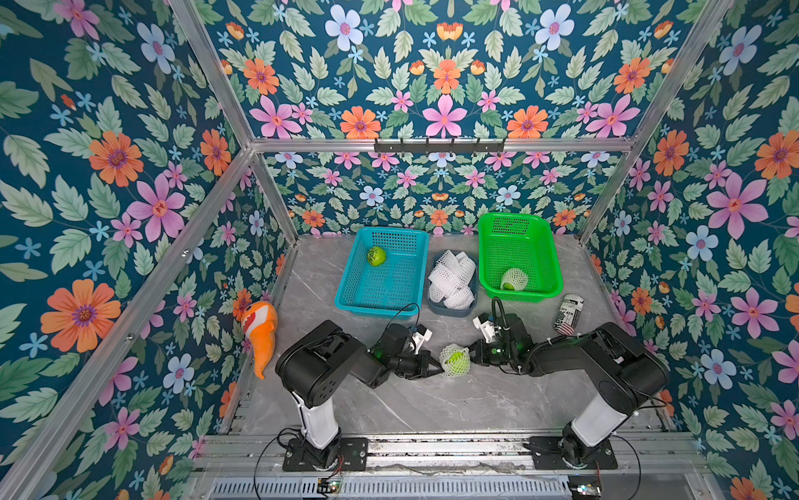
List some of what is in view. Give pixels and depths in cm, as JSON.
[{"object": "white foam net sleeve", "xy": [519, 279], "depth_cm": 99.9}, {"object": "patterned black white can", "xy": [570, 305], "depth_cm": 99.0}, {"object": "white foam net back", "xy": [450, 278], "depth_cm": 102.8}, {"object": "grey foam net tray", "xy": [473, 284], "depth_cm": 105.3}, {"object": "teal plastic basket", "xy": [397, 286], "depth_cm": 106.6}, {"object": "green plastic basket", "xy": [518, 260], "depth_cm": 113.7}]
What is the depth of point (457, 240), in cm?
122.0
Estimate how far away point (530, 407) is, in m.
0.82
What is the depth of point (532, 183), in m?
1.09
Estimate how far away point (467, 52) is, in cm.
76.4
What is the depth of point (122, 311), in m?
0.57
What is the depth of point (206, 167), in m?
0.79
